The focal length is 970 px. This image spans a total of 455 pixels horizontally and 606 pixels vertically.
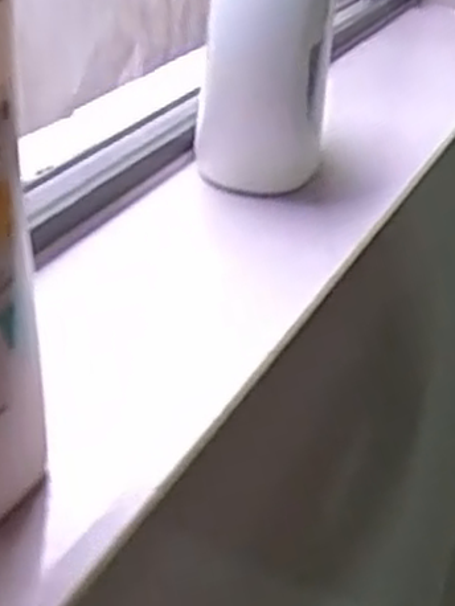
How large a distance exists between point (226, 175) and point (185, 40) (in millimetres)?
1685

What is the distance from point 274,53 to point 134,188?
90 mm

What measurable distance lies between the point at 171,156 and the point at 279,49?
75mm

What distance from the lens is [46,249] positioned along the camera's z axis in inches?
16.16

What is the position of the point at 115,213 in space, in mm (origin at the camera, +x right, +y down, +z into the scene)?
(-50, -40, 439)

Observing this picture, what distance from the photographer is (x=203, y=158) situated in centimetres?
48.0

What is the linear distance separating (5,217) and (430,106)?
592 mm

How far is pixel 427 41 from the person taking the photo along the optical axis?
77.9cm

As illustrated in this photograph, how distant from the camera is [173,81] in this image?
2.226ft

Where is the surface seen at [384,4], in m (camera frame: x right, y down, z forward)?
(0.125, -0.239, 0.769)

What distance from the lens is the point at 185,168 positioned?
0.482 m

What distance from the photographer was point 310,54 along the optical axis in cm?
42.9

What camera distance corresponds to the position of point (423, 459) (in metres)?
1.449

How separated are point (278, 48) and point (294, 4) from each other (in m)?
0.021

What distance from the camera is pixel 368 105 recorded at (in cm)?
70.8

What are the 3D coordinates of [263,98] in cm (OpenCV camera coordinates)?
(1.7, -9.7, 46.0)

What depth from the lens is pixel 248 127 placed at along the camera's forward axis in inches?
18.29

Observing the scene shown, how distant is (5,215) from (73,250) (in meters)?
0.184
